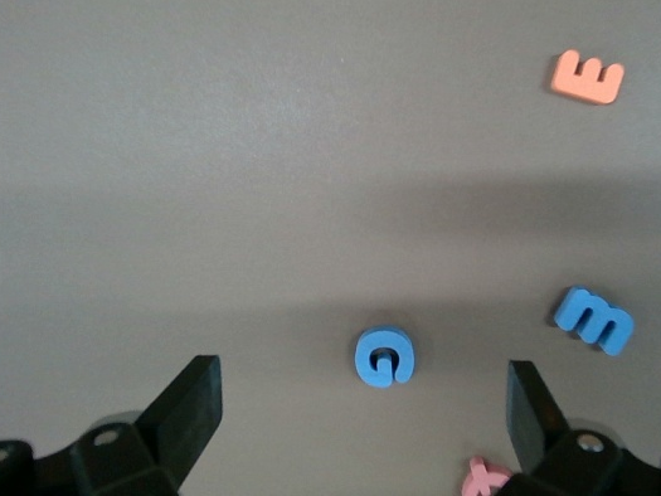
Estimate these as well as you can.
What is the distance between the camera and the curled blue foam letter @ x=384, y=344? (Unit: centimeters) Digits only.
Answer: 25.8
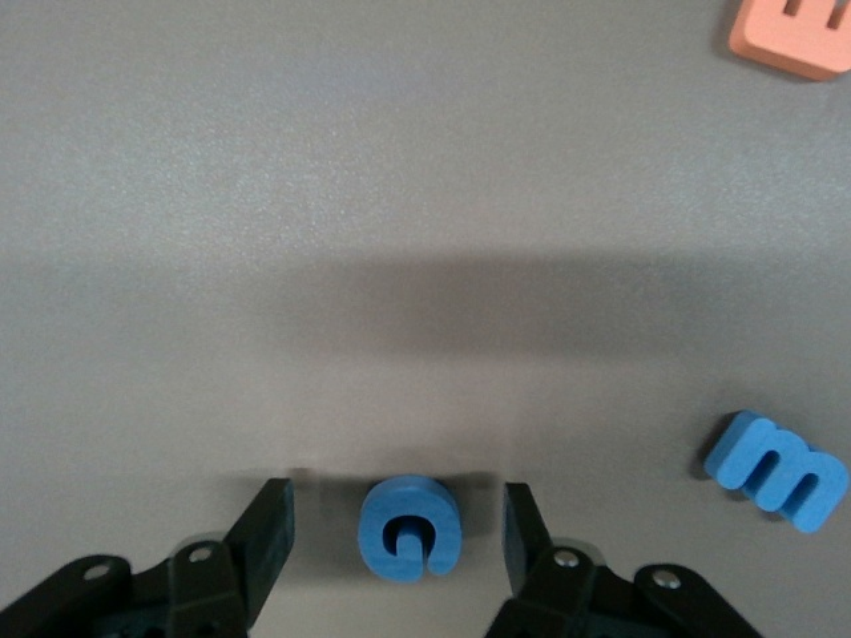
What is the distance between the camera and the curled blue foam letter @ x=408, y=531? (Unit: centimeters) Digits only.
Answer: 15.8
